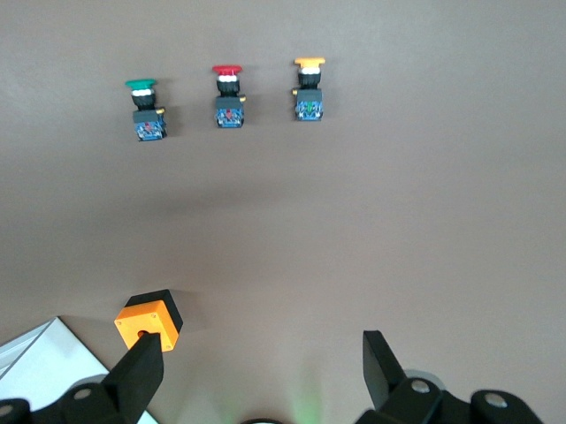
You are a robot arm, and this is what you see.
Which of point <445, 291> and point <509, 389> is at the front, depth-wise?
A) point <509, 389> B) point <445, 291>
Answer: B) point <445, 291>
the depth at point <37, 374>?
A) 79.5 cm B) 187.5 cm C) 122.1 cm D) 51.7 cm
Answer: D) 51.7 cm
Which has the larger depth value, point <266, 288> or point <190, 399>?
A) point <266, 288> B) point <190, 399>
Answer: B) point <190, 399>
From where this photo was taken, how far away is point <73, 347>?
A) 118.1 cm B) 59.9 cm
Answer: B) 59.9 cm
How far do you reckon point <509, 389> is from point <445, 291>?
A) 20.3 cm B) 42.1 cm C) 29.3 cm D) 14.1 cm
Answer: C) 29.3 cm
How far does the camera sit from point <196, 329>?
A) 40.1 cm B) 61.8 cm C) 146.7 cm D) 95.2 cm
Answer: B) 61.8 cm
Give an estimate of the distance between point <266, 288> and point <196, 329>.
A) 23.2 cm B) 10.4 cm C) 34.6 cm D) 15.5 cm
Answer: D) 15.5 cm
